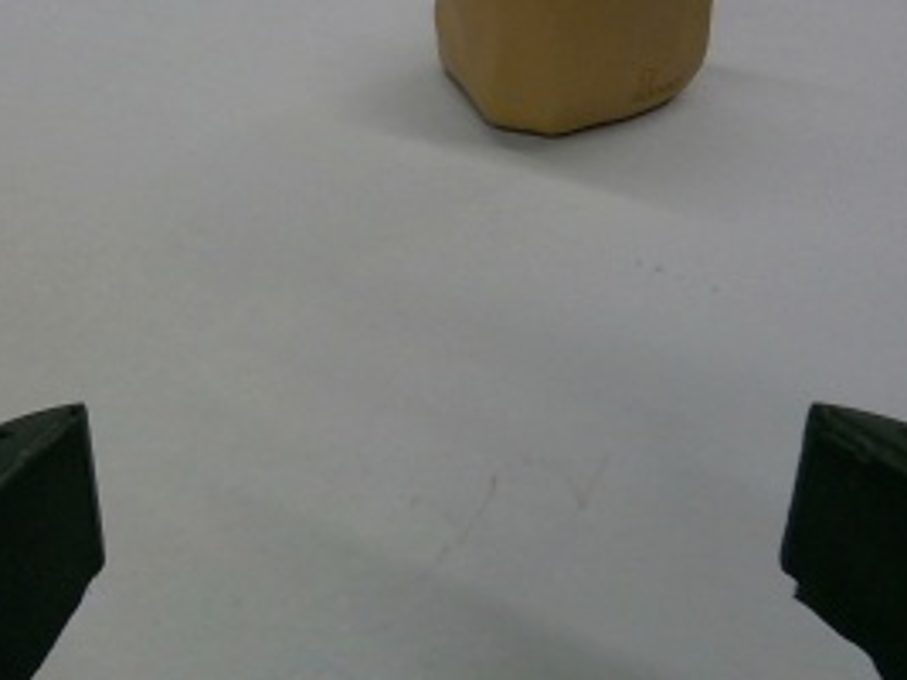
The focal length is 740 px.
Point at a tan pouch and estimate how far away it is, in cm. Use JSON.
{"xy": [572, 49], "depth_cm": 20.2}
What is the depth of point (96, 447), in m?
0.16
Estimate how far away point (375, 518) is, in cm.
15.0
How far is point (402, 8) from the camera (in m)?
0.28
